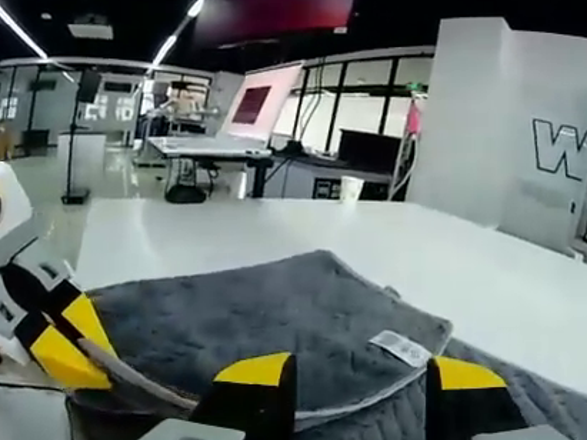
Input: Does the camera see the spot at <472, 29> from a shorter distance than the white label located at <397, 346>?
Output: No
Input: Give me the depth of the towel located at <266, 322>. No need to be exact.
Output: Approx. 26 centimeters
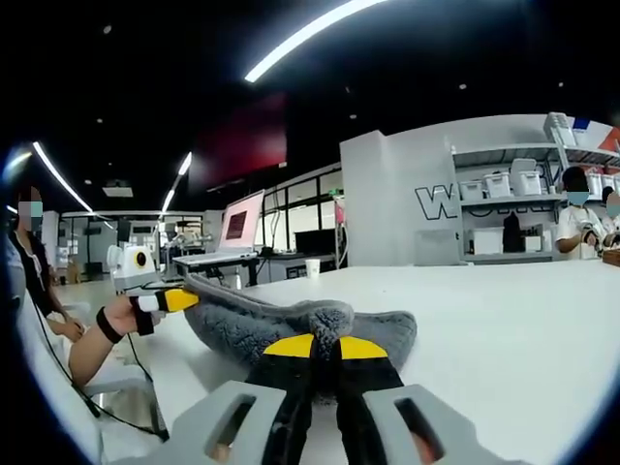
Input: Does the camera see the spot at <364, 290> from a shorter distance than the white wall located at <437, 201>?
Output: Yes
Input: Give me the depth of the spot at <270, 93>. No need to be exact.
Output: Approx. 67 centimeters
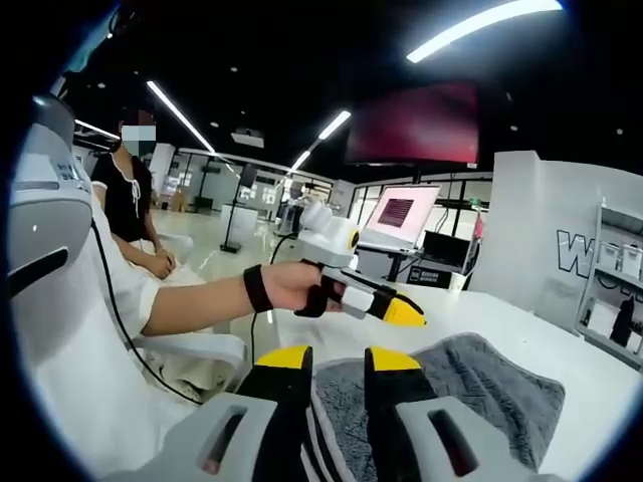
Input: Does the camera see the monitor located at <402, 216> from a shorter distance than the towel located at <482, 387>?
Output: No
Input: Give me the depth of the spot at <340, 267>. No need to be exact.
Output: Approx. 28 centimeters
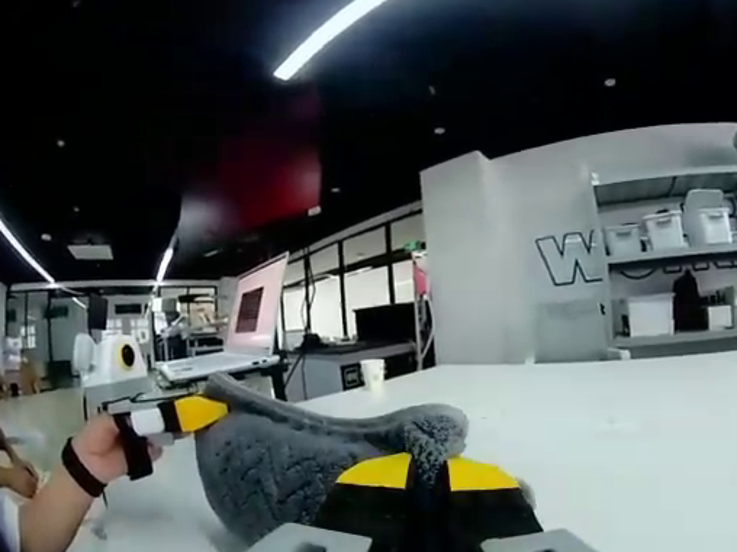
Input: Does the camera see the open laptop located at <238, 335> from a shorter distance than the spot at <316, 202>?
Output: No
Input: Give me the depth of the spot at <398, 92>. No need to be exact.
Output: Approx. 219 centimeters
